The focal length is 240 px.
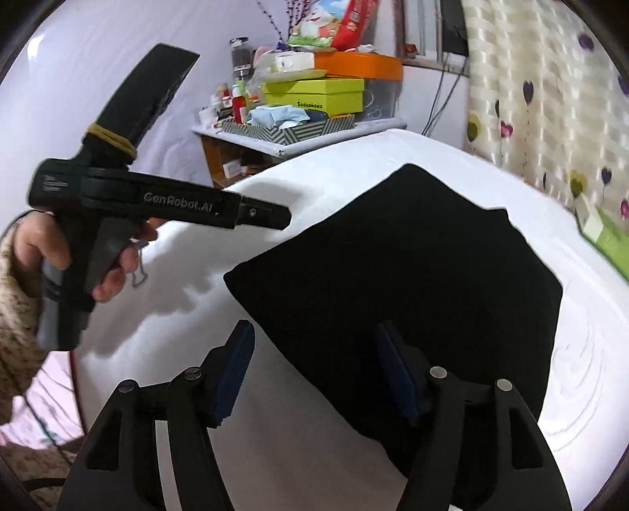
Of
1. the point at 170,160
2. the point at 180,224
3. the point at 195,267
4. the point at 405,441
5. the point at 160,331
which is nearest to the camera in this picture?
the point at 405,441

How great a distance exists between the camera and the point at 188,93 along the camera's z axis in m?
0.73

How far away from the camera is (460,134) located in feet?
1.77

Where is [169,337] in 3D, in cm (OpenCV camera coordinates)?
(-10.7, 5.5, 15.4)

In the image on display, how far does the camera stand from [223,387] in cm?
7.0

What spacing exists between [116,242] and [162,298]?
0.09 metres

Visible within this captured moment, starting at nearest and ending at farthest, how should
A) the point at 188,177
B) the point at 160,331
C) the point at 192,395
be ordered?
the point at 192,395 → the point at 160,331 → the point at 188,177

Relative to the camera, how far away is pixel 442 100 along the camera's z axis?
512 millimetres

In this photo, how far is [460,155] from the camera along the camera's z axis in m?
0.39

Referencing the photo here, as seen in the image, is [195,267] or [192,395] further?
[195,267]

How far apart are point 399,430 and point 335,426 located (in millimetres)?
35

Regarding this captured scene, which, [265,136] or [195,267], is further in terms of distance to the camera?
[265,136]

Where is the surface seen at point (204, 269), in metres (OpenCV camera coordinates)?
(-0.096, 0.005, 0.202)

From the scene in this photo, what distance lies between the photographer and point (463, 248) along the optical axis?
18.3cm

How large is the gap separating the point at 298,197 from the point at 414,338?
0.666 ft

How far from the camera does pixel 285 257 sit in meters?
0.19

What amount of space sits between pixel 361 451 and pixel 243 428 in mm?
67

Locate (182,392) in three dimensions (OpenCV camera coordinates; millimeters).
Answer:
(-41, 41, 61)

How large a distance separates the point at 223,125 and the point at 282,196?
51.3cm

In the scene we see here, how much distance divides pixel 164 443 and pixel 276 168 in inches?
14.02

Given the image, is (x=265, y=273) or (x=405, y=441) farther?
(x=265, y=273)

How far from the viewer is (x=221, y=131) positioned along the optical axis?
0.63 metres

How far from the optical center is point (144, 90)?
0.08 metres
